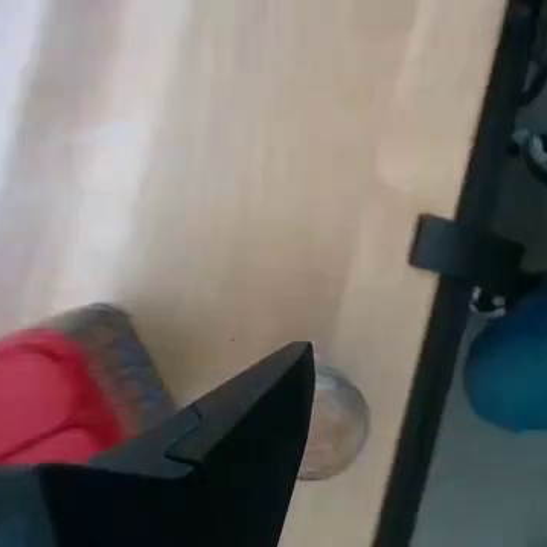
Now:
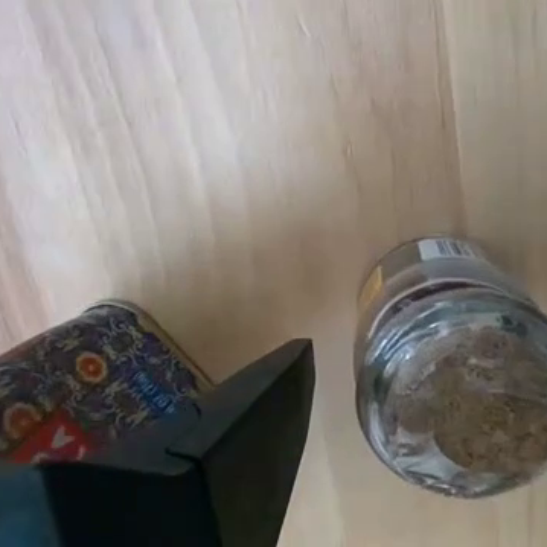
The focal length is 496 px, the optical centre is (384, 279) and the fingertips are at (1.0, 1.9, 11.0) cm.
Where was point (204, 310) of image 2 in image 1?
[173, 326]
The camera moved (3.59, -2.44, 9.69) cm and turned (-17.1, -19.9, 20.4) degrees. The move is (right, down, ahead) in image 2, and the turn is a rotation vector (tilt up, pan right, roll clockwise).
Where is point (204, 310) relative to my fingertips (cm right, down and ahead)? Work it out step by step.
Match in image 1: (173, 326)
Lens distortion: small
Corrected for the turn = (173, 326) rotated by (17.1, 19.9, -20.4) degrees = (356, 217)
Shift in x = 356 - 204 = 152 px
Pixels from centre = 356 - 384 = -28 px
Depth = (focal length · move right - pixels from centre · move ahead) / shift = (496 · 3.59 - (-28) · 9.69) / 152 = (1780.64 - (-271.32)) / 152 = 2051.96 / 152 = 13.5 cm
Right of the camera = (x - centre x) · depth / focal length = (204 - 384) · 13.5 / 496 = -4.9 cm
Down from the camera = (y - centre y) · depth / focal length = (310 - 279) · 13.5 / 496 = 0.8 cm
From the fingertips = (right, down, depth) - fingertips = (-4.9, 0.8, 13.5) - (1.0, 1.9, 11.0) = (-5.9, -1.1, 2.5) cm
Between the fingers? no
